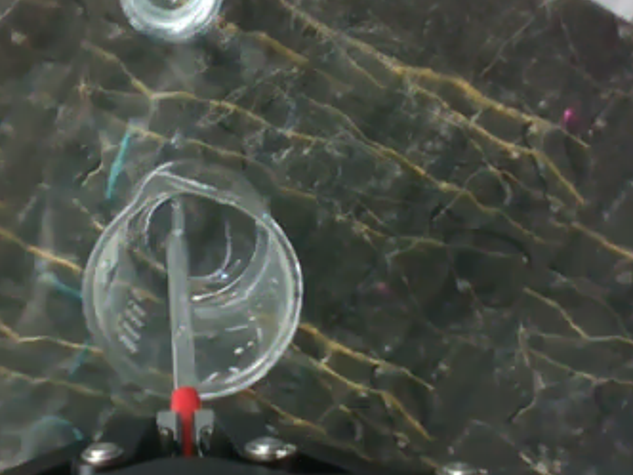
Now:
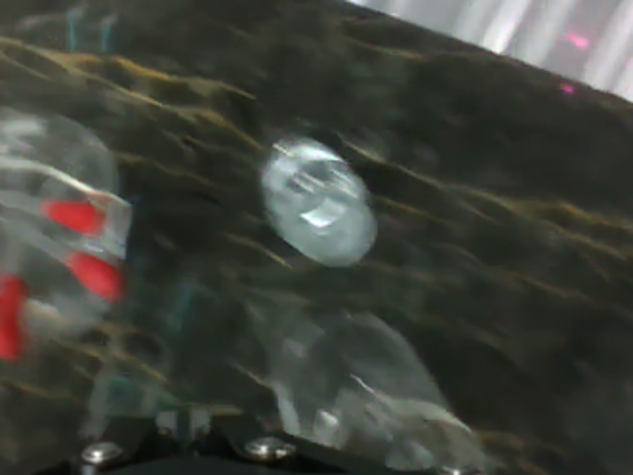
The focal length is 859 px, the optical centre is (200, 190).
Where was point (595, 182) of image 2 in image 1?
[495, 59]
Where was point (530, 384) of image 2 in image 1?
[400, 293]
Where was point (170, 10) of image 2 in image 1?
out of view
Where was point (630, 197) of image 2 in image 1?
[532, 85]
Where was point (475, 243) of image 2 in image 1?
[355, 106]
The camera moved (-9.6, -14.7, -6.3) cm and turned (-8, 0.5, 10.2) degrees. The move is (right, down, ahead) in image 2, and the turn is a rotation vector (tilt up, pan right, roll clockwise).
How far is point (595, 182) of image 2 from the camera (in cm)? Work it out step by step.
Match in image 1: (495, 59)
Lens distortion: small
With the camera's turn undone = (495, 59) rotated by (8, -0.5, -10.2) degrees = (458, -118)
Shift in y = -118 - 182 = -300 px
Pixels from centre = -118 - 190 = -308 px
Depth = (focal length * move down - pixels from centre * move ahead) / shift = (859 * (-14.7) - (-308) * (-6.3)) / (-300) = (-12627.3 - 1940.4) / (-300) = -14567.7 / (-300) = 48.6 cm
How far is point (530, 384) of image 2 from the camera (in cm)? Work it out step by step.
Match in image 1: (400, 293)
Lens distortion: small
With the camera's turn undone = (400, 293) rotated by (8, -0.5, -10.2) degrees = (396, 137)
Shift in y = 137 - 384 = -247 px
Pixels from centre = 137 - 190 = -53 px
Depth = (focal length * move down - pixels from centre * move ahead) / shift = (859 * (-14.7) - (-53) * (-6.3)) / (-247) = (-12627.3 - 333.9) / (-247) = -12961.2 / (-247) = 52.5 cm
